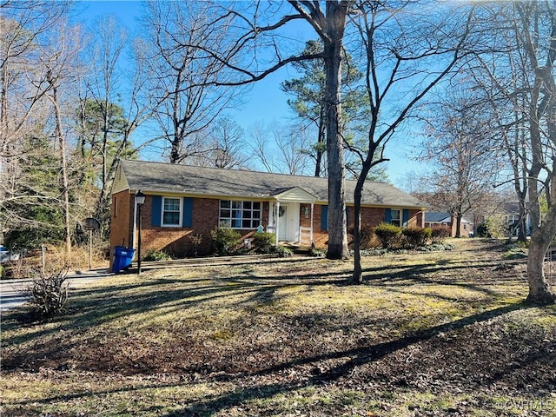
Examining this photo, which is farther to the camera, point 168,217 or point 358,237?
point 168,217

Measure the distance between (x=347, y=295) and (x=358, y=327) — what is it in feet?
5.74

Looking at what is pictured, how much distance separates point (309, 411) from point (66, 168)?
68.0 ft

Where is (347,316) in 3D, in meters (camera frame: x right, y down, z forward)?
(1.15, 1.78, 5.91)

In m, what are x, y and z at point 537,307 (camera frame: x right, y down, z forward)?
(4.34, 1.65, 6.03)

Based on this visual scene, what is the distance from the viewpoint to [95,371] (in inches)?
178

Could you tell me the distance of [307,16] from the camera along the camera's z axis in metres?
12.5

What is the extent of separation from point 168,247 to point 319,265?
696cm

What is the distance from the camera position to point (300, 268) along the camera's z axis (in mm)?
11445

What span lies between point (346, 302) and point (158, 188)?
10.9m

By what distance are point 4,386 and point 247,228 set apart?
13648 mm

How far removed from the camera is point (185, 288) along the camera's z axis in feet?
27.2

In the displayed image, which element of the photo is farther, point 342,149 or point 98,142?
point 98,142

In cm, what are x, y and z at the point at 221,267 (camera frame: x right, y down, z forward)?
(-188, 197, 1209)

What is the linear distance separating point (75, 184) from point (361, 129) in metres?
18.1

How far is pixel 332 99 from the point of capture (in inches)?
493

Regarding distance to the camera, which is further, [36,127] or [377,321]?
[36,127]

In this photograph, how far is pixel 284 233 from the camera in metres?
19.0

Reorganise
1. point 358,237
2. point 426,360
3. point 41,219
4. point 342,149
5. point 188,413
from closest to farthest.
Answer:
point 188,413
point 426,360
point 358,237
point 342,149
point 41,219

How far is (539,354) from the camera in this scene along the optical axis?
4.53 meters

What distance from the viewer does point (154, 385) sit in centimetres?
404

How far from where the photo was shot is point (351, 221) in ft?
67.7

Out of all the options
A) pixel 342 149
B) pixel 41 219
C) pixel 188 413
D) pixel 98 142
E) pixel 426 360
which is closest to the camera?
pixel 188 413
